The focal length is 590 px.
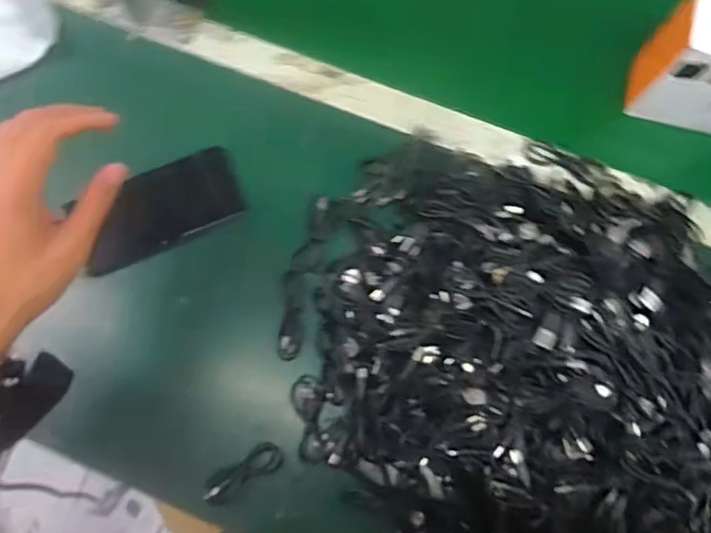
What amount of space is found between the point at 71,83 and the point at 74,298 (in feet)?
0.666

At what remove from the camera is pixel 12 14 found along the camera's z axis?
1.762 feet

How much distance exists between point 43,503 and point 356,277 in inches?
33.23

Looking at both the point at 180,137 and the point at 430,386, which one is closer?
the point at 430,386

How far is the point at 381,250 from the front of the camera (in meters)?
0.517

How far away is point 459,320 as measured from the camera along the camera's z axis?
1.586 feet

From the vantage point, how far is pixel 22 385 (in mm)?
382

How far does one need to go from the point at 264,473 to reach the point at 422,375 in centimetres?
15.7

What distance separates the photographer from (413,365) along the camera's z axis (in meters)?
0.467

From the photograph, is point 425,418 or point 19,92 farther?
point 19,92

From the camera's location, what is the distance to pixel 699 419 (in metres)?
0.458

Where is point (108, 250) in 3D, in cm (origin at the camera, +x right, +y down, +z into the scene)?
(-21.6, -1.4, 50.8)

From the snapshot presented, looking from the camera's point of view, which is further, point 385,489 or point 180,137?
point 180,137

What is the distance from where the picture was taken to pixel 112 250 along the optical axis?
51.0cm

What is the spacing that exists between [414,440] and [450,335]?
89 mm

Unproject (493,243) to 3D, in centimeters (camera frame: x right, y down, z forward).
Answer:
(11.2, -1.9, 48.6)

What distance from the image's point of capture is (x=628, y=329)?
453 mm

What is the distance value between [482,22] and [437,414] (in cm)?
37.3

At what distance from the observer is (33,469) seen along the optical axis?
105.5cm

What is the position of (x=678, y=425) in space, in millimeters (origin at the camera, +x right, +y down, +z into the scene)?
(246, 121, 463)

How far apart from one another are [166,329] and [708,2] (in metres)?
0.547
